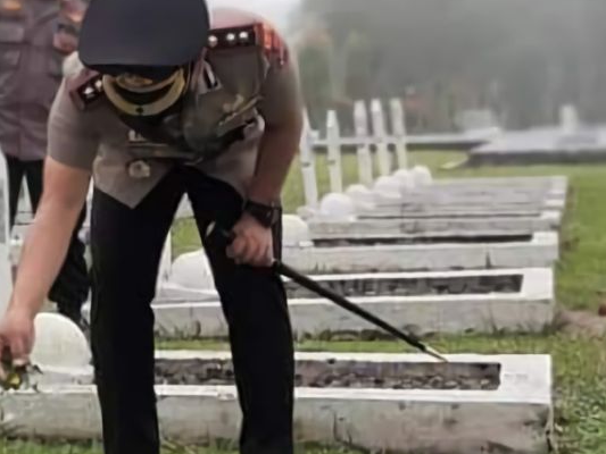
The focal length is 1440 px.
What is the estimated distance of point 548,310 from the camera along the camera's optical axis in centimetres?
417

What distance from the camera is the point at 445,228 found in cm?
450

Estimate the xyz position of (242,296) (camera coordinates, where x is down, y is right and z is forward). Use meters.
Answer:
(0.15, -0.13, 3.13)

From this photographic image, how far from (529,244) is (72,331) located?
140cm

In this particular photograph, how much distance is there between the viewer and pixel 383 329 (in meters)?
3.69

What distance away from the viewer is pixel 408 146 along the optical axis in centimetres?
424

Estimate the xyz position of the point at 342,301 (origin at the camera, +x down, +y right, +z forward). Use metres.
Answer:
(0.17, 0.09, 3.26)

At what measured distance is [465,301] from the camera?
13.6 ft

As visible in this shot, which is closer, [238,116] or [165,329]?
[238,116]

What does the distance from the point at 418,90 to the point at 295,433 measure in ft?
3.75

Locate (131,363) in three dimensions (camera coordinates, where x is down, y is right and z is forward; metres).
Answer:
(0.30, -0.38, 3.18)

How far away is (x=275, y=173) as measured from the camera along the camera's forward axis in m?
3.04

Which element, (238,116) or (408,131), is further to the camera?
(408,131)

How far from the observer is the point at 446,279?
431 cm

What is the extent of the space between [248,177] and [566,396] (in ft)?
3.87

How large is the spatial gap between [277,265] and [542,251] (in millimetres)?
1510

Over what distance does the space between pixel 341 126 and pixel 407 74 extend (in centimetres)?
31

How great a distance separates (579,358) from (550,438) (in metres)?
0.45

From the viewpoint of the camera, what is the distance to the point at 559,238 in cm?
449

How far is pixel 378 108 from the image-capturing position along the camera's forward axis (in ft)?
13.9

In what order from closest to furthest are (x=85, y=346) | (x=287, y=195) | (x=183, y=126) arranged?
1. (x=183, y=126)
2. (x=287, y=195)
3. (x=85, y=346)

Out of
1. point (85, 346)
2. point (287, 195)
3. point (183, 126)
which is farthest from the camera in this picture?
point (85, 346)

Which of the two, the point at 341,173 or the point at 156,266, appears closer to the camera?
the point at 156,266
